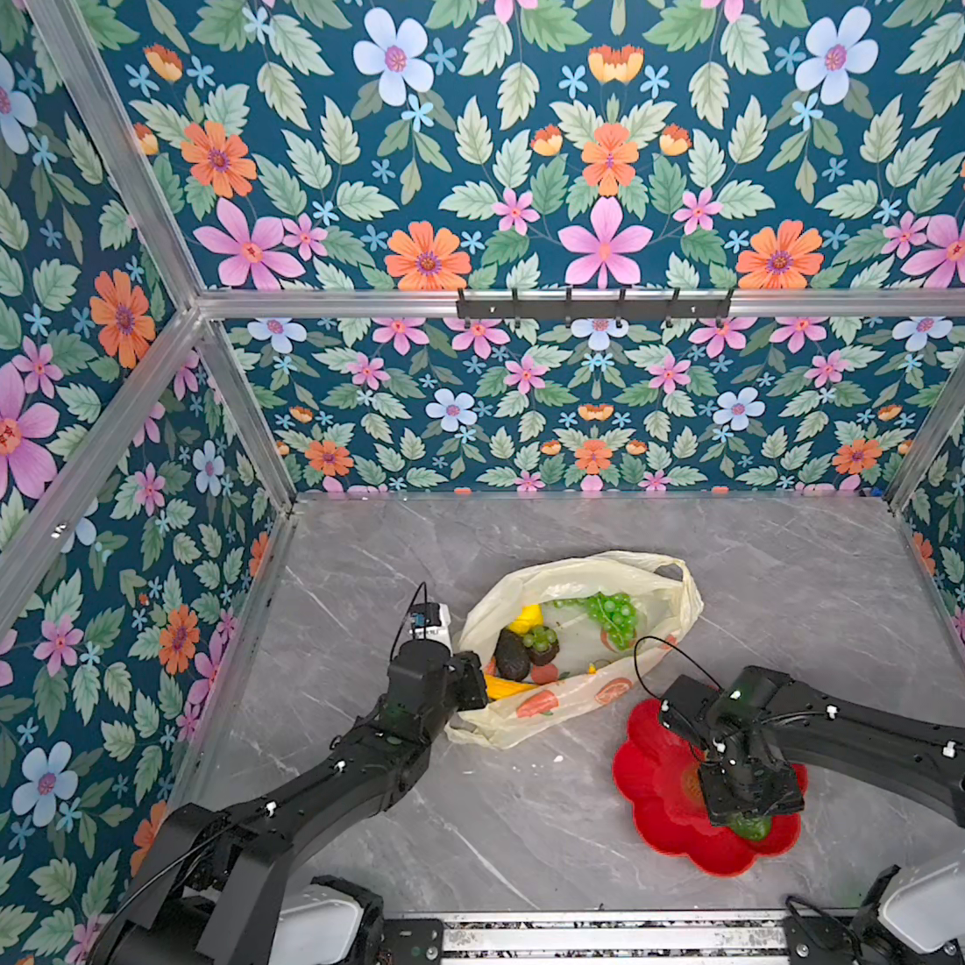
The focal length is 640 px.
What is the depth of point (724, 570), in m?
1.135
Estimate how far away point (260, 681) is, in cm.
99.0
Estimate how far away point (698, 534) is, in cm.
118.0
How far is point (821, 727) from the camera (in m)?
0.554
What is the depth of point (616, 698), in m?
0.906
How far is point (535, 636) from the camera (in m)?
0.978
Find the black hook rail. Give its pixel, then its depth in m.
(570, 308), 0.939 m
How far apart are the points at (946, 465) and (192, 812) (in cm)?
121.4
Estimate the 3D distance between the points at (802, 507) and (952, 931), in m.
0.785
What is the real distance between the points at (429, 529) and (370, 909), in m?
0.665
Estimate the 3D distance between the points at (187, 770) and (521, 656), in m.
0.525
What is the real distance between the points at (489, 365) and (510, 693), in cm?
52.8
